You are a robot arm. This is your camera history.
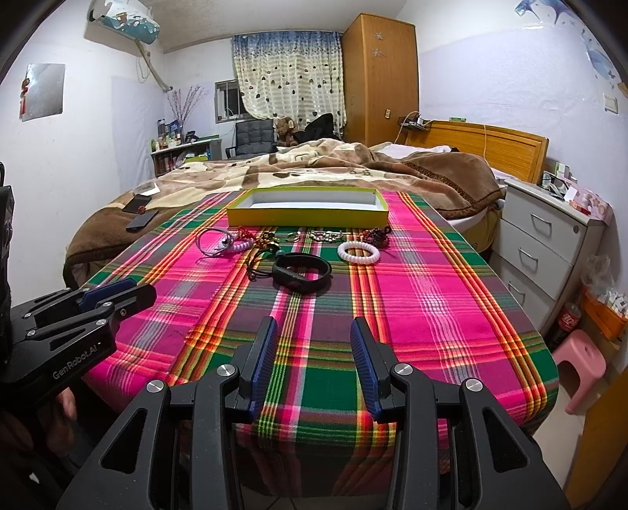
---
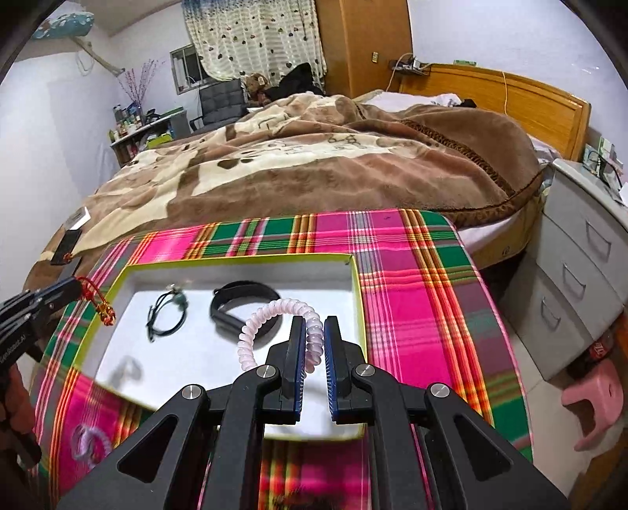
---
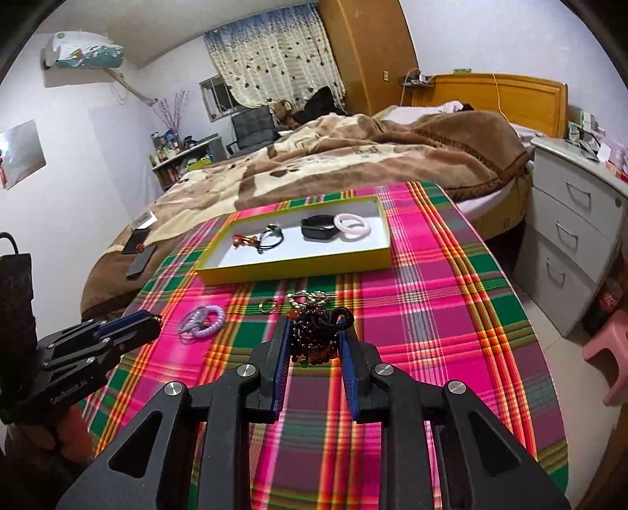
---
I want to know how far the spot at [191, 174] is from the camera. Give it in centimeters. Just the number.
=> 143.9
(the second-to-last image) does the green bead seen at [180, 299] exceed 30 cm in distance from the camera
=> No
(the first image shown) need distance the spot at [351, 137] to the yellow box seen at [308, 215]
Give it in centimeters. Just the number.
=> 238.3
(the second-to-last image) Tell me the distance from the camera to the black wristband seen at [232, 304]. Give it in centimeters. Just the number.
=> 22.3
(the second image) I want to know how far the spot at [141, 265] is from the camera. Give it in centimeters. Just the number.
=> 24.3
